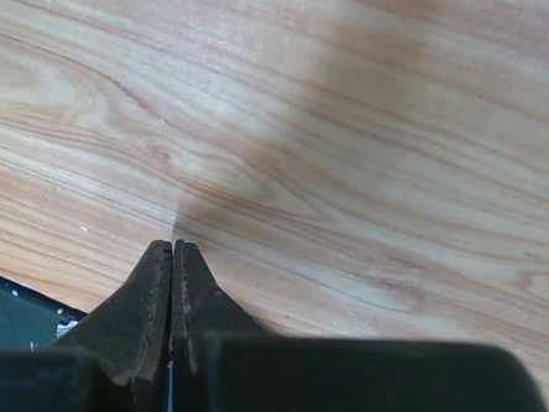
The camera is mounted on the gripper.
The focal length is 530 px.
- Distance from the point at column 547, row 395 to the point at column 429, row 21?
[1] 6.9 cm
[2] 10.3 cm
[3] 15.5 cm
- [2]
- Where along the depth axis is the point at column 547, row 395, counting from the camera?
[1] 25.1 cm
[2] 15.3 cm
[3] 9.4 cm
[4] 5.7 cm
- [2]
- What's the depth of the point at column 527, row 267 in this frame?
[1] 13.4 cm
[2] 44.5 cm
[3] 81.0 cm
[4] 24.4 cm
- [1]
- Distance from the point at column 385, row 27 to the point at column 35, row 193?
[1] 2.1 cm
[2] 11.1 cm
[3] 6.3 cm
[4] 3.6 cm
- [2]
